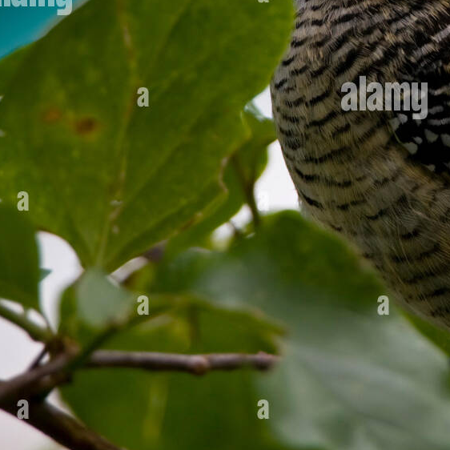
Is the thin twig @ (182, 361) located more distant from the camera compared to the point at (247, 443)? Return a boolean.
false
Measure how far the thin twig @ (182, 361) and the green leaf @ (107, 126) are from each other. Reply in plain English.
roughly 4.2 cm
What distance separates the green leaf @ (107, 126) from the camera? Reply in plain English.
Roughly 27.1 cm from the viewpoint.
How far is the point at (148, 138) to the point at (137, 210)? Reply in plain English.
I'd say 1.2 cm.
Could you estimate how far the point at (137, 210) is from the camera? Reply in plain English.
Around 27.5 cm.
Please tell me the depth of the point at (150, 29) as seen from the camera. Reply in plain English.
It's about 27.1 cm away.
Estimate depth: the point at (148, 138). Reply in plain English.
27.4 cm, roughly.
